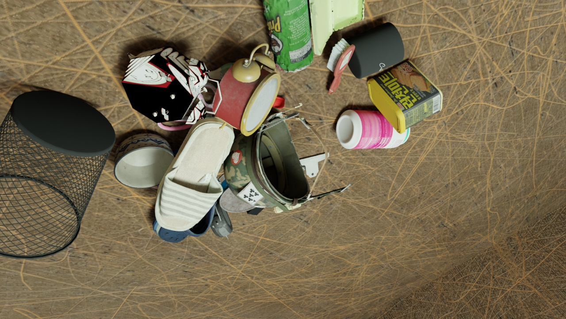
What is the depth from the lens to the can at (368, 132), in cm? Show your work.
Opposite edges: (335, 129), (410, 129)
Real size across the line of sight ≈ 17.4 cm
Size in pixels = 410 - 335 = 75 px
Focal length ≈ 410 px
Distance = focal length × real size / size in pixels = 410 × 17.4 / 75 = 95.1 cm
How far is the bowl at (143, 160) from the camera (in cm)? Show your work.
Opposite edges: (115, 157), (174, 157)
Real size across the line of sight ≈ 11.3 cm
Size in pixels = 174 - 115 = 59 px
Distance = focal length × real size / size in pixels = 410 × 11.3 / 59 = 78.5 cm
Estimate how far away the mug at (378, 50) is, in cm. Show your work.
Opposite edges: (348, 64), (402, 41)
Real size across the line of sight ≈ 11.4 cm
Size in pixels = √((402 - 348)² + (64 - 41)²) = 59 px
Distance = focal length × real size / size in pixels = 410 × 11.4 / 59 = 79.2 cm
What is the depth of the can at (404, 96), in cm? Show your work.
Opposite edges: (379, 111), (430, 81)
Real size across the line of sight ≈ 12.7 cm
Size in pixels = √((430 - 379)² + (111 - 81)²) = 59 px
Distance = focal length × real size / size in pixels = 410 × 12.7 / 59 = 88.3 cm
